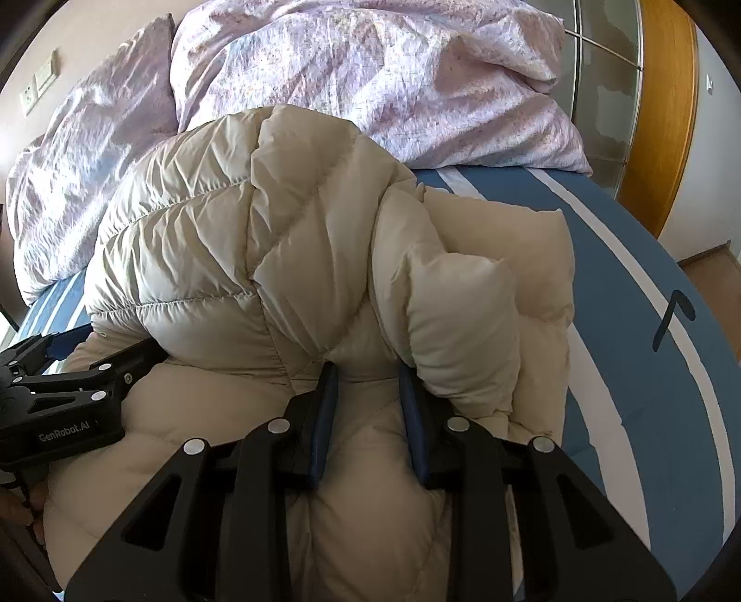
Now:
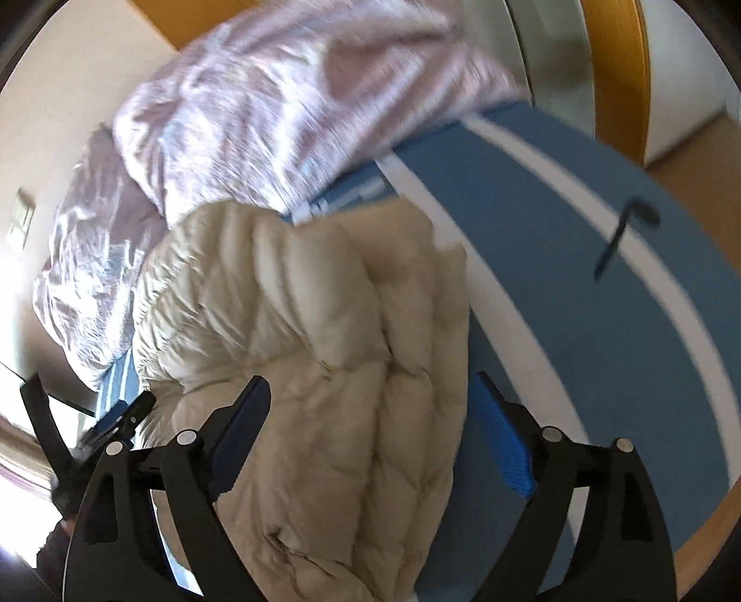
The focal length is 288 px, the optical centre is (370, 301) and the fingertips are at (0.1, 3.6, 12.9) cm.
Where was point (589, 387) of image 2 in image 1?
[649, 448]
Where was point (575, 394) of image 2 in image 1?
[638, 452]
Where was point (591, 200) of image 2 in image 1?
[647, 281]
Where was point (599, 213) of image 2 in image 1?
[653, 295]
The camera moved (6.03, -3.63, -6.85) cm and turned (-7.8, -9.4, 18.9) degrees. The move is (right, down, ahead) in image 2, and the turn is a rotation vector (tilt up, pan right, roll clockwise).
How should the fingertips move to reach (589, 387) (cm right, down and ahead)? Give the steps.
Same point in image 1: (649, 448)
Lens distortion: too large to triangulate
Depth by eye ≈ 13.5 cm
Right of the camera ≈ 13.7 cm
Down from the camera ≈ 5.4 cm
From the fingertips = (right, down, depth) - fingertips = (13.7, 5.4, 13.5) - (0.1, 3.6, 12.9) = (13.6, 1.8, 0.6) cm
Would closing now pinch that exact spot? no
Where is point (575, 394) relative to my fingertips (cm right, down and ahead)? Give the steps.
Same point in image 1: (638, 452)
Lens distortion: too large to triangulate
Depth by eye ≈ 13.8 cm
Right of the camera ≈ 12.7 cm
Down from the camera ≈ 5.8 cm
From the fingertips = (right, down, depth) - fingertips = (12.7, 5.8, 13.8) - (0.1, 3.6, 12.9) = (12.6, 2.2, 0.9) cm
Would closing now pinch that exact spot? no
